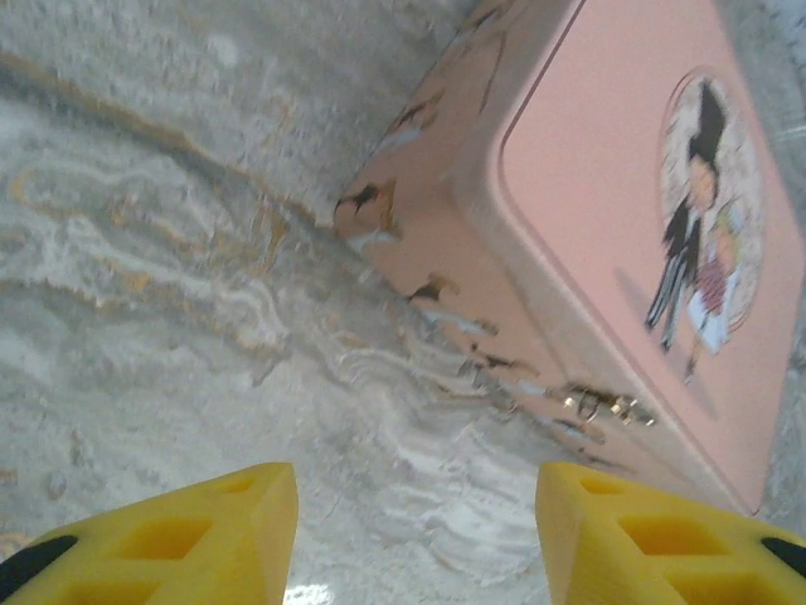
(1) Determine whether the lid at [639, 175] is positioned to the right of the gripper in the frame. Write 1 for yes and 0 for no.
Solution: 1
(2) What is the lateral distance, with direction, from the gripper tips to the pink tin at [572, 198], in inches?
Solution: 1.9 in to the right
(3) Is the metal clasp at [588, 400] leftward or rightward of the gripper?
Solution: Right
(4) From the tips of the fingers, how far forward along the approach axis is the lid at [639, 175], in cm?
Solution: 10.9 cm
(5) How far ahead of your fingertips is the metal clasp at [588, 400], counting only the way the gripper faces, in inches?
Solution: 3.9 in
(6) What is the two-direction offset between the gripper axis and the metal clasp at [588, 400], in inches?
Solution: 2.9 in to the right, then 2.1 in down
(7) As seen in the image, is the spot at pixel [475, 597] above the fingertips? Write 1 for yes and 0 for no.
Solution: 0
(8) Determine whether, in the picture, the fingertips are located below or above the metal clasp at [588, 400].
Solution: Below
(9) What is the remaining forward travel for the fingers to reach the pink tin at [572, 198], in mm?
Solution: 80 mm
